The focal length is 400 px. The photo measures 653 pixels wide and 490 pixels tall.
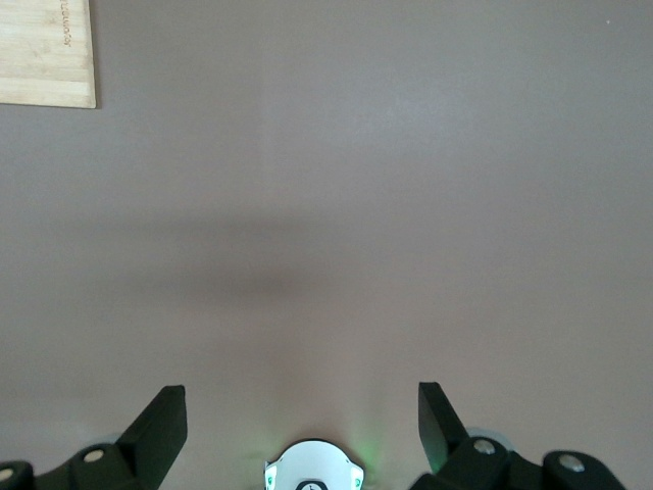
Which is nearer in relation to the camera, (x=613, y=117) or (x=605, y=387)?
(x=613, y=117)

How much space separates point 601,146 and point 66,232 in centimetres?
87.8

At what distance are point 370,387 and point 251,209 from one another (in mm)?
379

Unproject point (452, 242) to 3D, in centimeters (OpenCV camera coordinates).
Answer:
(20.3, -0.7, 65.0)

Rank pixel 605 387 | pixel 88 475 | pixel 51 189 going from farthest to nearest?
1. pixel 605 387
2. pixel 51 189
3. pixel 88 475

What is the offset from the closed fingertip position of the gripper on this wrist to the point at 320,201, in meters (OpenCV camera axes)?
(-0.002, -0.132, 0.475)

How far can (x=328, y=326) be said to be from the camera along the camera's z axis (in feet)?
2.252

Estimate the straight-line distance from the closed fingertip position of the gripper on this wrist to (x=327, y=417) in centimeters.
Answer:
61.7

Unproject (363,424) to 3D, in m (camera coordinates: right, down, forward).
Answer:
(0.064, 0.329, 0.728)

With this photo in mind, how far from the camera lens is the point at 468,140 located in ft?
2.015

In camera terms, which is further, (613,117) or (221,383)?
(221,383)

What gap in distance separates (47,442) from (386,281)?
0.713m

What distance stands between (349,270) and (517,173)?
0.311m

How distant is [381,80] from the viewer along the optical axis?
0.597m

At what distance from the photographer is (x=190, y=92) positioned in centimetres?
60.5

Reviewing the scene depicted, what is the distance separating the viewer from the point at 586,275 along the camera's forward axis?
2.162 ft

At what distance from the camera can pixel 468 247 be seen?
2.138 ft

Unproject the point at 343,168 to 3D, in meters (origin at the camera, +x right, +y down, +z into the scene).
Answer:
(0.023, -0.123, 0.627)

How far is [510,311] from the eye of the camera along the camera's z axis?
26.59 inches

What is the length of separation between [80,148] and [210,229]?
0.242 m

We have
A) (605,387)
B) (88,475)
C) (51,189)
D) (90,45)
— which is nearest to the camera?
(88,475)

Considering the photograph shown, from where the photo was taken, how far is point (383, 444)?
737 millimetres

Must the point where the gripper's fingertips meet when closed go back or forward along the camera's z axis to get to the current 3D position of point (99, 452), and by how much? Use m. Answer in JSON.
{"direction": "back", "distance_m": 0.056}

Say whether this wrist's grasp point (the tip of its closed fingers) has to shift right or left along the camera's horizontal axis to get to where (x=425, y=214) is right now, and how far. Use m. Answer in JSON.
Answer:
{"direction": "right", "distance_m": 0.168}

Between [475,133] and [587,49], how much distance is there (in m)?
0.197

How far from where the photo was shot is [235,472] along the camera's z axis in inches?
29.78
